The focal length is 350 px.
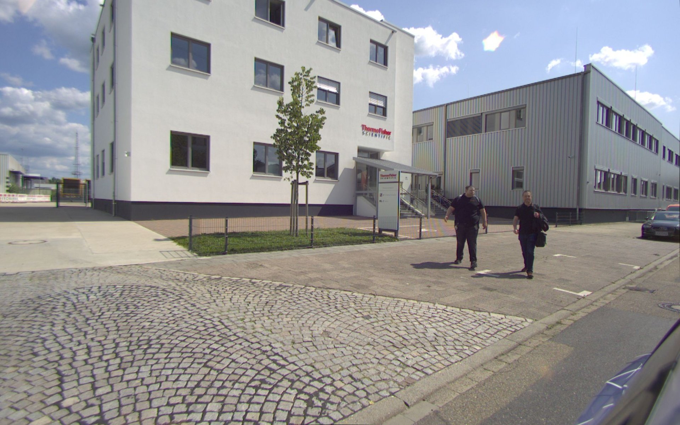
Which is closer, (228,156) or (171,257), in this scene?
(171,257)

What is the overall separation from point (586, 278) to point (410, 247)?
4.49 m

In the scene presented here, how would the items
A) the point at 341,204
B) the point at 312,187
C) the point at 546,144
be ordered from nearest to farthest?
the point at 312,187 → the point at 341,204 → the point at 546,144

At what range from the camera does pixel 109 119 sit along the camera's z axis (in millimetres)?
21112

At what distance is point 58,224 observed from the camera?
45.1 ft

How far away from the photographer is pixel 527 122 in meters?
27.9

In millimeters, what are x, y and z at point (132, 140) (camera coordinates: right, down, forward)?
(-9007, -2935, 15652)

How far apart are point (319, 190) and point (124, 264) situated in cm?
1548

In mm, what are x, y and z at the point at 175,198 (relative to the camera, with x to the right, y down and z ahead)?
(-7659, -440, 16841)

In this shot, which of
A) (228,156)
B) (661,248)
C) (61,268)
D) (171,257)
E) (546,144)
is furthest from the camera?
(546,144)

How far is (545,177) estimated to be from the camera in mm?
26837

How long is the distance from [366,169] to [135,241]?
20.2m

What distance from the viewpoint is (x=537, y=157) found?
1072 inches

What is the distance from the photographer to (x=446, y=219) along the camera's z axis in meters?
8.33

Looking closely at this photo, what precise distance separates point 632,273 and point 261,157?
18324 millimetres

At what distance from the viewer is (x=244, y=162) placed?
1894 centimetres

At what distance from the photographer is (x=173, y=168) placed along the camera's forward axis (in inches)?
665

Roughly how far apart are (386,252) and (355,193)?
14.2 meters

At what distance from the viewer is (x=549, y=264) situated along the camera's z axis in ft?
28.8

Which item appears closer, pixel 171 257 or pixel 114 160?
pixel 171 257

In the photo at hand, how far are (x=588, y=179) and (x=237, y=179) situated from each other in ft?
77.9

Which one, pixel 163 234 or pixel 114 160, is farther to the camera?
pixel 114 160

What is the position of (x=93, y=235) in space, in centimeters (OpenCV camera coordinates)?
(-753, 81, 1093)
